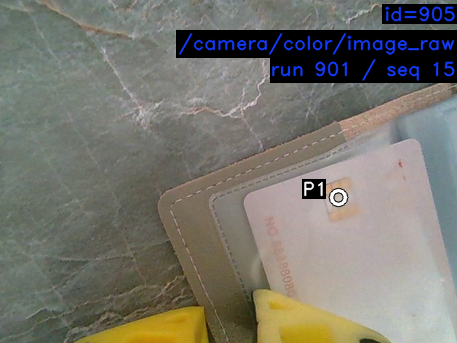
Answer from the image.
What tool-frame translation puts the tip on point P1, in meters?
right: 0.033, then up: 0.030, then forward: 0.014

